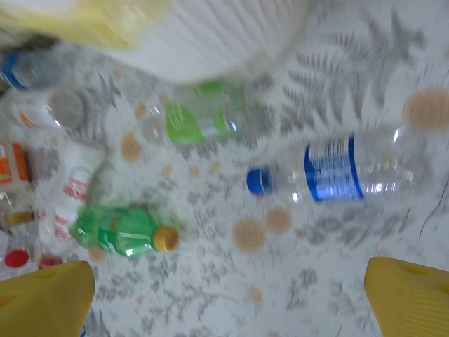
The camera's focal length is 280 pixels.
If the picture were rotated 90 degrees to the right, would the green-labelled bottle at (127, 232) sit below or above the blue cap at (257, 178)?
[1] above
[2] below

[1]

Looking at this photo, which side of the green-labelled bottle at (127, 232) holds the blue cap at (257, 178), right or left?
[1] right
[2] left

[1]

